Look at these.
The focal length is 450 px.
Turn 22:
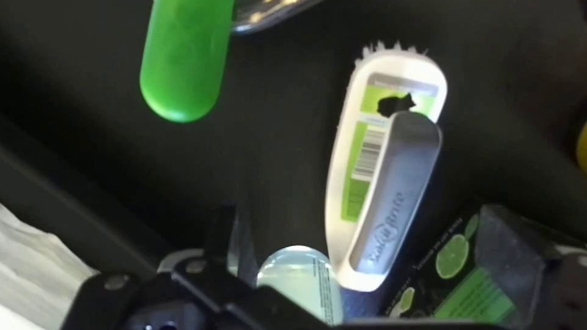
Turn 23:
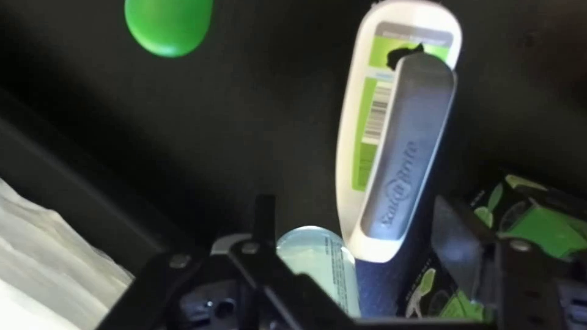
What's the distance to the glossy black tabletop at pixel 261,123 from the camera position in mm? 220
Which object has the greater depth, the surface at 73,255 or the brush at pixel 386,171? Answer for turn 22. surface at 73,255
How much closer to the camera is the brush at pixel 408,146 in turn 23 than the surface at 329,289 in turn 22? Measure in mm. 83
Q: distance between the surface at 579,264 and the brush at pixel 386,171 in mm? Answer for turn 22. 62
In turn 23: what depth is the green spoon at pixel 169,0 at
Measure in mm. 112
